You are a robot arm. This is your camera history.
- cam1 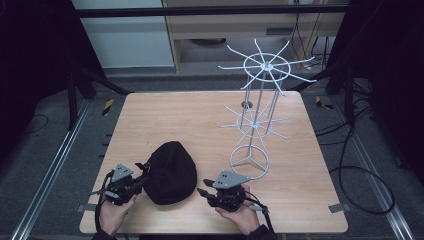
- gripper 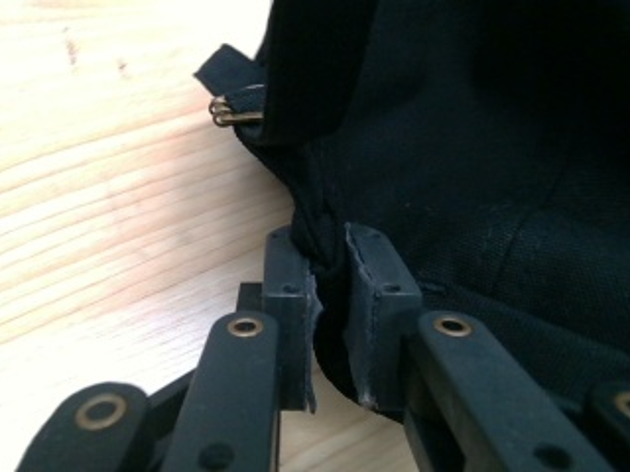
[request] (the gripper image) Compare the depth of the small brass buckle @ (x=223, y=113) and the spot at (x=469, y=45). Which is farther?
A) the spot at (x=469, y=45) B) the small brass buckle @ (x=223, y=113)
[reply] A
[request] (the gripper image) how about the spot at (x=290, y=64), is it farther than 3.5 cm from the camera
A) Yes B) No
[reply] A
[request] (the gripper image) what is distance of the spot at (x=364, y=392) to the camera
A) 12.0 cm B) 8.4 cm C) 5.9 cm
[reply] B
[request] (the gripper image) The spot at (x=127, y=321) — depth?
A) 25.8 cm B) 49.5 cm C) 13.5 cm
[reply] C
